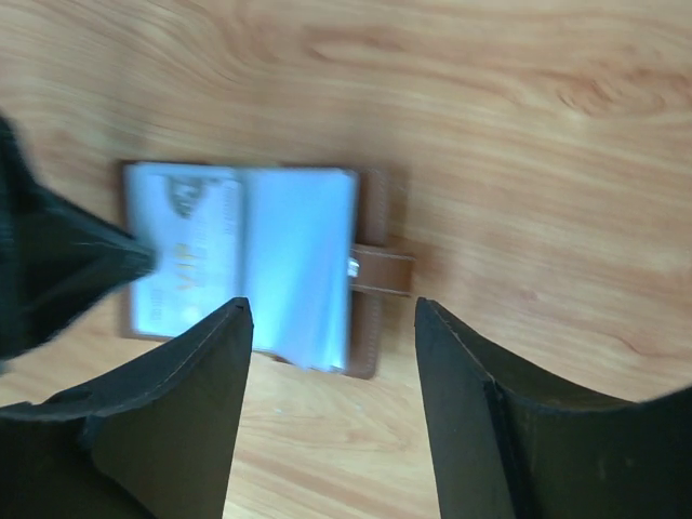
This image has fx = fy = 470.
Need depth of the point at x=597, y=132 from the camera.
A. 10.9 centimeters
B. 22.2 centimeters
B
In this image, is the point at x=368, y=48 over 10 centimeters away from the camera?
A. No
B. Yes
B
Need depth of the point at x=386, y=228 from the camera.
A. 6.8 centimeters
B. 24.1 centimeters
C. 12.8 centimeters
B
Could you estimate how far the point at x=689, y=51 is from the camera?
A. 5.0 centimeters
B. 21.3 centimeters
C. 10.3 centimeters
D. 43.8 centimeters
B
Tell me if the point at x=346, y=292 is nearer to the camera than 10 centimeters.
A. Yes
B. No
B
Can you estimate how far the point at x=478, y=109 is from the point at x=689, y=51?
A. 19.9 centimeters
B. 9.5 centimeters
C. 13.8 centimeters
B
